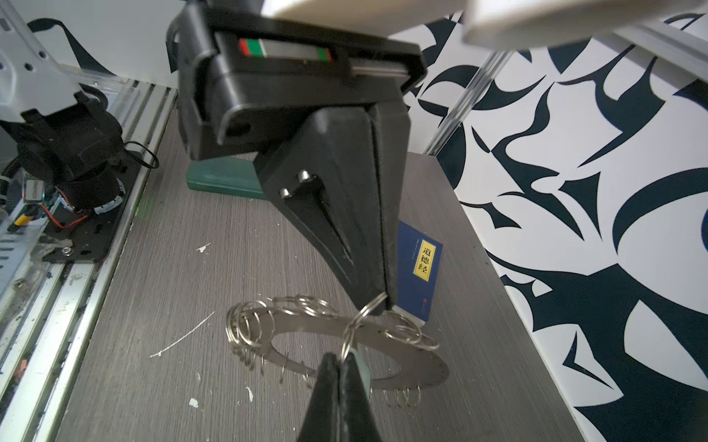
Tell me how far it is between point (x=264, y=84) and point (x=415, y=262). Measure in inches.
~18.3 inches
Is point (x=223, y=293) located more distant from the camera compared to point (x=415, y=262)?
no
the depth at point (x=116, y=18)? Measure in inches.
Approximately 18.3 inches.
